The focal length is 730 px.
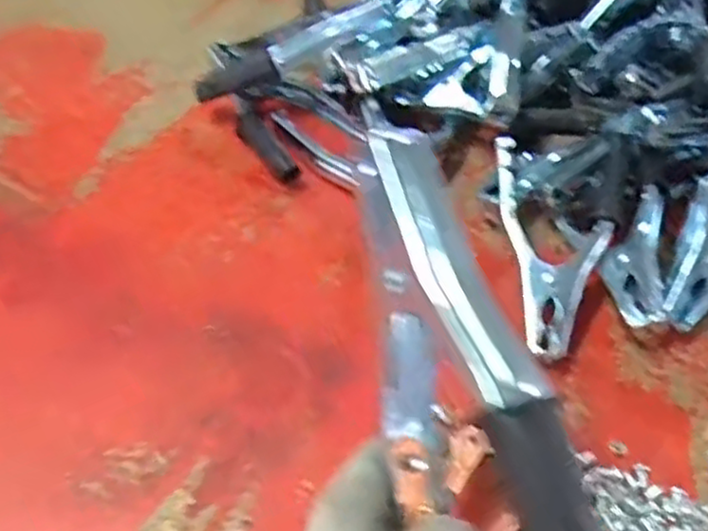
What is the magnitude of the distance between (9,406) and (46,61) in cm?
30.1

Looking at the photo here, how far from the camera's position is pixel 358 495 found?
207 millimetres

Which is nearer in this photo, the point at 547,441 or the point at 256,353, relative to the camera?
the point at 547,441

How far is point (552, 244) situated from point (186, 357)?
240 mm

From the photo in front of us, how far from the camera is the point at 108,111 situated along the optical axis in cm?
52.9

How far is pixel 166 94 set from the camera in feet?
1.773

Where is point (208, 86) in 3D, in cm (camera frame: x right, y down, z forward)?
(-10.3, -12.6, 51.1)

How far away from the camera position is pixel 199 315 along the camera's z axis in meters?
0.416

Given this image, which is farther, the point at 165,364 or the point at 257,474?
the point at 165,364

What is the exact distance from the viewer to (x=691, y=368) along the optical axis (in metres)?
0.417

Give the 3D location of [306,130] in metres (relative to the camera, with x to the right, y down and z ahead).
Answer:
(-0.033, -0.094, 0.506)

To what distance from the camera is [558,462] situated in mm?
166

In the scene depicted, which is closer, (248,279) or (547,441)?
(547,441)

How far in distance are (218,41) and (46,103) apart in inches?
5.42

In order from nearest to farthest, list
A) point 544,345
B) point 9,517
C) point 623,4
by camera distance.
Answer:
point 9,517, point 544,345, point 623,4

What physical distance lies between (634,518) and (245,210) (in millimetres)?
286

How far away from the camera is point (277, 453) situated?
0.367 m

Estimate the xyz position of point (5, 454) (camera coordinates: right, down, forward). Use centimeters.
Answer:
(-17.5, 9.5, 36.3)

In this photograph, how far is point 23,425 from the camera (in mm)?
372

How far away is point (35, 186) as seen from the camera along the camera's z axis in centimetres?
47.7

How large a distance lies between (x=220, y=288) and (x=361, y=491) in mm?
238

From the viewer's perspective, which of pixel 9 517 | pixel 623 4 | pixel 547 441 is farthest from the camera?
pixel 623 4

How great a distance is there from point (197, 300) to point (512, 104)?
0.228 m
